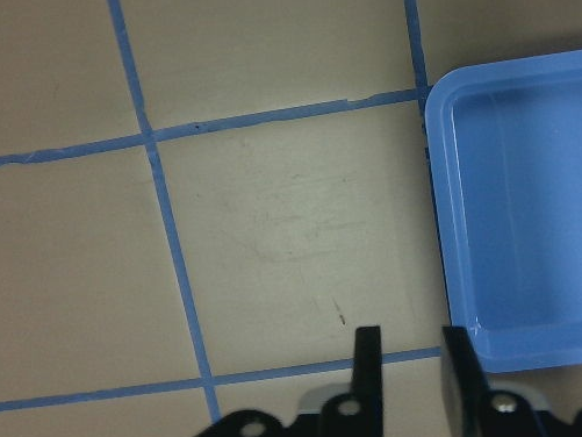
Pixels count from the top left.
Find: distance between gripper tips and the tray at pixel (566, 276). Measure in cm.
~36.2 centimetres.
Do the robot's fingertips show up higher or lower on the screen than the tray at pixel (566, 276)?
Lower.
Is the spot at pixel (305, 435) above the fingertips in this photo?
No.
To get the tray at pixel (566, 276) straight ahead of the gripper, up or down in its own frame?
Down.
